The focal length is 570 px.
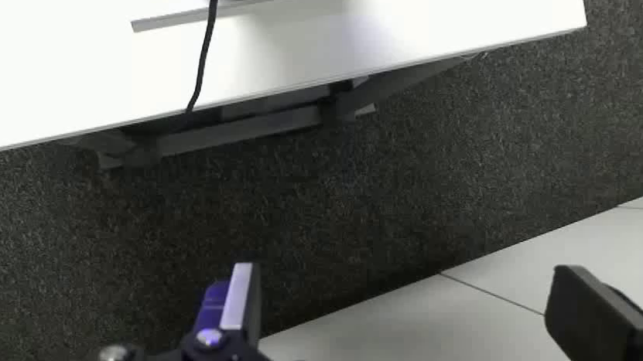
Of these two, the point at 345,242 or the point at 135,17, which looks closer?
the point at 135,17

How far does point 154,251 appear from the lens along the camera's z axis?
1288 mm

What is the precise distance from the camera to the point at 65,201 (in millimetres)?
1258

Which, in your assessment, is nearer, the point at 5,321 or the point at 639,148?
the point at 5,321

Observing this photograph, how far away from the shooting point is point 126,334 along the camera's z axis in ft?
4.24

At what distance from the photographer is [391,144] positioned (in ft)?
4.46

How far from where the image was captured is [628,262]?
1.01 meters

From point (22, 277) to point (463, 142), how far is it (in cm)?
107.3

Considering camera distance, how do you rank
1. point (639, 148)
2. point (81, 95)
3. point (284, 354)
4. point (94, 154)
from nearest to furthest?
point (81, 95) < point (284, 354) < point (94, 154) < point (639, 148)

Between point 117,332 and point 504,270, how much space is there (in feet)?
2.89

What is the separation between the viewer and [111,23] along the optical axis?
1.482 feet

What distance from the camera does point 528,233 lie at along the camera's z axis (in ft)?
4.68

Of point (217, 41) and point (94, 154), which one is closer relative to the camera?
point (217, 41)

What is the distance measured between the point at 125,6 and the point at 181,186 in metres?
0.87

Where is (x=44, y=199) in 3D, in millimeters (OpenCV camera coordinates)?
(-619, 44, 1252)

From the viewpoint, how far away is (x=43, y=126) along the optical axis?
43.9cm

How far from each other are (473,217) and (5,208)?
1.09 metres

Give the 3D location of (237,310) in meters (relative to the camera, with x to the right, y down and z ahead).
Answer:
(-0.019, 0.029, 0.126)

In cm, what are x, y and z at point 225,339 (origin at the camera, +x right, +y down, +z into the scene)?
(-2.0, 3.3, 11.3)

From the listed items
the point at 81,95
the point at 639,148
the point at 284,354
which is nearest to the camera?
the point at 81,95

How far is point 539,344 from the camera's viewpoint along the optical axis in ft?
2.51

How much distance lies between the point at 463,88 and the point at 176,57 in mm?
1035
